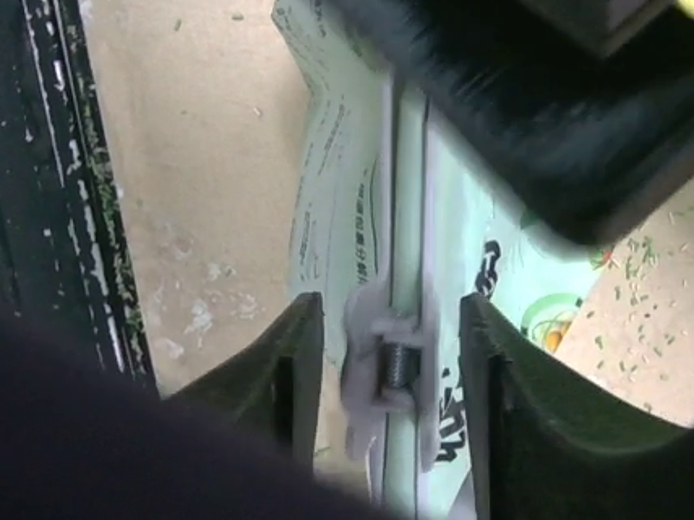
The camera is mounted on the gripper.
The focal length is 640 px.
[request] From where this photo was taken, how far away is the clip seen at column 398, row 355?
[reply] Roughly 0.15 m.
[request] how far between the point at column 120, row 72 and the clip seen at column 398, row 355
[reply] I get 0.24 m.
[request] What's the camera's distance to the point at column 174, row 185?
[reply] I'd say 0.33 m.
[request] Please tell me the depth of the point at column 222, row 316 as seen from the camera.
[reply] Close to 0.34 m.
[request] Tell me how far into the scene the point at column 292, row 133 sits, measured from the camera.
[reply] Around 0.33 m.
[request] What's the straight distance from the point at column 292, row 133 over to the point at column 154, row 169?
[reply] The distance is about 0.07 m.
